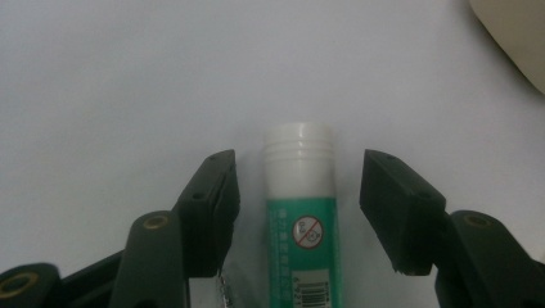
Distance of the smooth green-and-white tube at pixel <302, 231> from the lens?
Looks like 8.8 centimetres.
Find the distance between the point at <37, 102> and the camera.
It's 11.4 centimetres away.
Estimate the camera's range to the point at <323, 203>.
About 9.1 centimetres from the camera.
